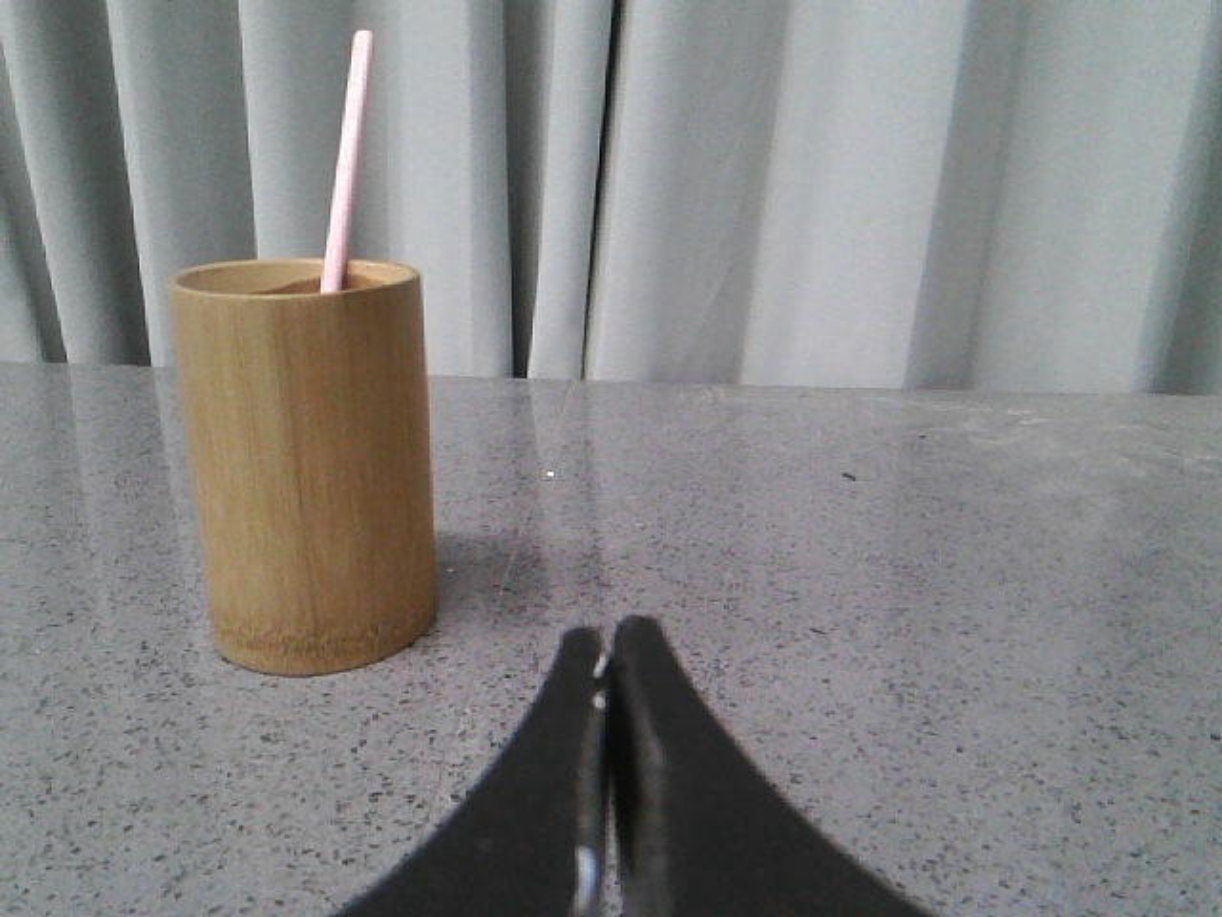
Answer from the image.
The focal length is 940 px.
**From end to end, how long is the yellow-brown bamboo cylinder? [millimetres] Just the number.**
149

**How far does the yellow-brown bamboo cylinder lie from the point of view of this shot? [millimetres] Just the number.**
292

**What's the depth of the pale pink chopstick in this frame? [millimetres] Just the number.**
355

